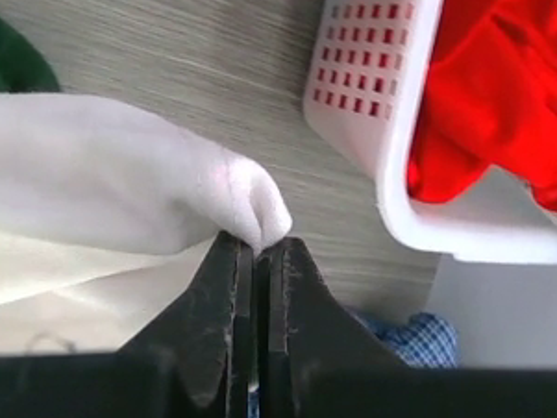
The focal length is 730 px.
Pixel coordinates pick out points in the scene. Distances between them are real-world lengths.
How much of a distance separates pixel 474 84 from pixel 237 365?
264 millimetres

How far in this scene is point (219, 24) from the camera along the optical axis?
339mm

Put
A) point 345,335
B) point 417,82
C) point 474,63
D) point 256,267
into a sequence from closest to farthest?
1. point 345,335
2. point 256,267
3. point 417,82
4. point 474,63

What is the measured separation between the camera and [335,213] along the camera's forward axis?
1.382 feet

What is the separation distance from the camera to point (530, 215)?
0.377 meters

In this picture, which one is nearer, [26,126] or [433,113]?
[26,126]

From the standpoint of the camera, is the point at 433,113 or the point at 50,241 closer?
the point at 50,241

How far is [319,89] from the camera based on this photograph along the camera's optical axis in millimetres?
357

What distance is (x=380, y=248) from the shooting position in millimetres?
454

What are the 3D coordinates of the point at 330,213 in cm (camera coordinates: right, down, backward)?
(3.0, 0.2, -41.9)

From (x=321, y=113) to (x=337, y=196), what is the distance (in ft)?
0.253

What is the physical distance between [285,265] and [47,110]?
0.074 m

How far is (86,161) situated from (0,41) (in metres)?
0.125

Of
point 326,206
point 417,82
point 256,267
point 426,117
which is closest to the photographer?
point 256,267

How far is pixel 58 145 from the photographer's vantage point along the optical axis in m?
0.157

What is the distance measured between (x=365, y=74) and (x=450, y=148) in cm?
5.7

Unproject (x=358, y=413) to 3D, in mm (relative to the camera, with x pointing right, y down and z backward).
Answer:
(4, 9, -33)

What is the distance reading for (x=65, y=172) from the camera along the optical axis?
157mm

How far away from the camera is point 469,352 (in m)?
0.538

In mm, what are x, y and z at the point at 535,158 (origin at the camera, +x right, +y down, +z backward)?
(114, -23, -319)

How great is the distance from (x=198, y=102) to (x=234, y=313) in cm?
25.7

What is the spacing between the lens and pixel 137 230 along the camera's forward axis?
0.153 metres

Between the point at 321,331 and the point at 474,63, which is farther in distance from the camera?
the point at 474,63
